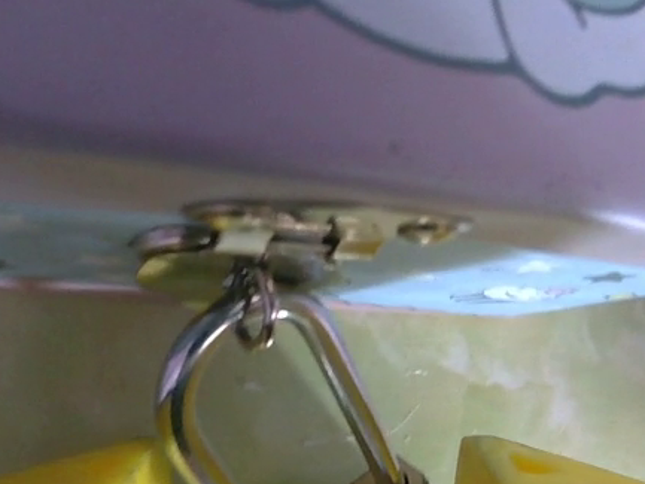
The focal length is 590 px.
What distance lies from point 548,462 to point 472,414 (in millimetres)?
43

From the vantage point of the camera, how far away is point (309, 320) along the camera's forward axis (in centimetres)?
7.5

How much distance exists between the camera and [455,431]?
0.392 ft

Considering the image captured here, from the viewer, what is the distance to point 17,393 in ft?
0.287

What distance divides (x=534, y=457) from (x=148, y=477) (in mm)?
54

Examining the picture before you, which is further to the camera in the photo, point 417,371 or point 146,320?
point 417,371

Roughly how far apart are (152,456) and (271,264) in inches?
1.41

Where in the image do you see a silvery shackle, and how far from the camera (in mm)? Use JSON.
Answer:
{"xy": [349, 393], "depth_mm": 80}

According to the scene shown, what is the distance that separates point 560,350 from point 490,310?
1.08 inches

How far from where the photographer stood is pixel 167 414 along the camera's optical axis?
0.239ft

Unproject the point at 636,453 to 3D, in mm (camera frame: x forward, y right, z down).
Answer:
(140, 75, 50)

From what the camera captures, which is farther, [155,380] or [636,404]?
[636,404]

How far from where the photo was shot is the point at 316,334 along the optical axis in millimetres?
76

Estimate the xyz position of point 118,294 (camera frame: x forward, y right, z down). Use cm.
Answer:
(9.6, -3.4, 0.9)

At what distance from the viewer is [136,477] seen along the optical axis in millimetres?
76

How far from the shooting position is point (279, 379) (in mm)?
106

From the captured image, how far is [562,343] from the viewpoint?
0.450 feet
